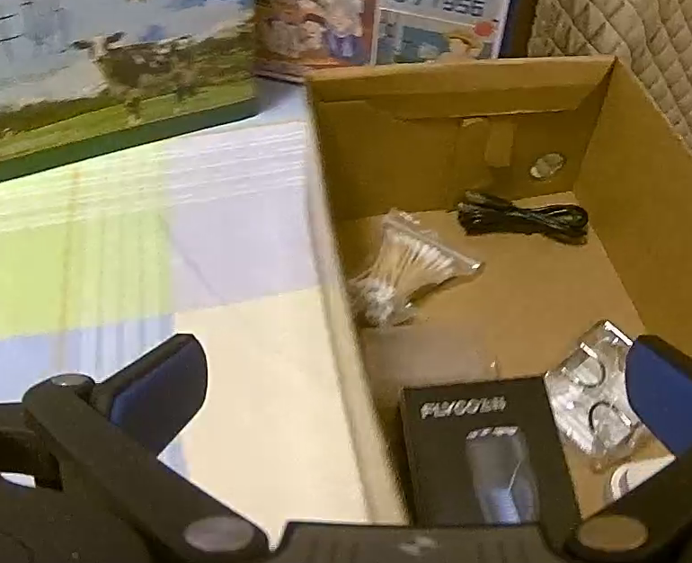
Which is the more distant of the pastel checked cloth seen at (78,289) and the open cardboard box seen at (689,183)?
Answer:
The pastel checked cloth is further away.
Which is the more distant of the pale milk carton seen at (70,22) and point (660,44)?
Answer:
Point (660,44) is further away.
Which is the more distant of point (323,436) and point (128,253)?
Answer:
Point (128,253) is further away.
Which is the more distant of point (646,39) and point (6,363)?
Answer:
Point (646,39) is further away.
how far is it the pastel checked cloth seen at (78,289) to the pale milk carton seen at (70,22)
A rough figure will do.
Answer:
That's roughly 18 cm.
